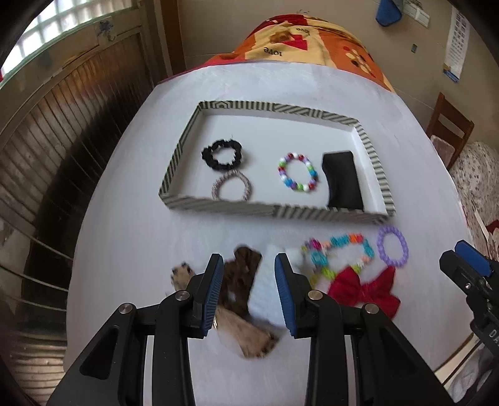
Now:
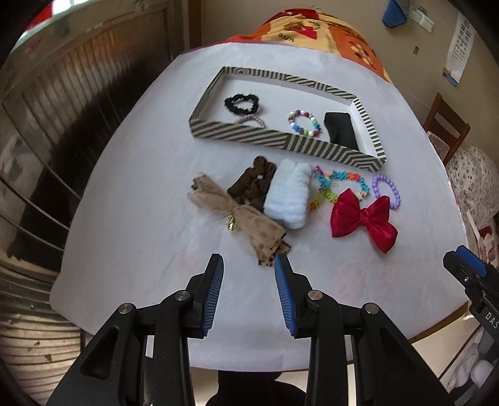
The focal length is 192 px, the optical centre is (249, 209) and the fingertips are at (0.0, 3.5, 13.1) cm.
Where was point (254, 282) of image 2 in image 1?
[243, 371]
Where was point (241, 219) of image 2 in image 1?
[224, 321]
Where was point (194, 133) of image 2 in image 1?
[169, 205]
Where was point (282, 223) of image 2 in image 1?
[267, 325]
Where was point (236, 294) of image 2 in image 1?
[227, 378]
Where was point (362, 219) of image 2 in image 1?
[362, 297]
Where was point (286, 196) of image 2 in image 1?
[271, 299]
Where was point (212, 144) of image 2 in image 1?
[190, 218]
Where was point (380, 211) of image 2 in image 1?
[383, 285]
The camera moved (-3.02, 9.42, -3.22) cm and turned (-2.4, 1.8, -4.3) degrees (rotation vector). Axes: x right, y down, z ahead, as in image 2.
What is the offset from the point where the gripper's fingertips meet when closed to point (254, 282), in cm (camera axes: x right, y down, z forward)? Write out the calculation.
Same point in image 1: (243, 371)
Lens distortion: too large to triangulate
Depth by eye ≈ 19.8 cm
Right of the camera ≈ 0.5 cm
Down from the camera ≈ 7.9 cm
Offset = (right, down, depth) - fingertips = (0.5, 7.9, 19.8) - (0.0, 3.5, 13.1) = (0.5, 4.4, 6.7) cm
If I closed now, would that point be between the fingertips? no
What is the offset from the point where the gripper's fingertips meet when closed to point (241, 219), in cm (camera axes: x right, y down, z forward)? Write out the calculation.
Same point in image 1: (224, 321)
Lens distortion: too large to triangulate
Depth by eye ≈ 20.2 cm
Right of the camera = (x - centre x) · depth / focal length = (241 - 249) · 20.2 / 192 = -0.8 cm
Down from the camera = (y - centre y) · depth / focal length = (219 - 209) · 20.2 / 192 = 1.1 cm
Offset = (right, down, depth) - fingertips = (-0.8, 1.1, 20.2) - (0.0, 3.5, 13.1) = (-0.8, -2.4, 7.1) cm
If I closed now, would that point be between the fingertips? no
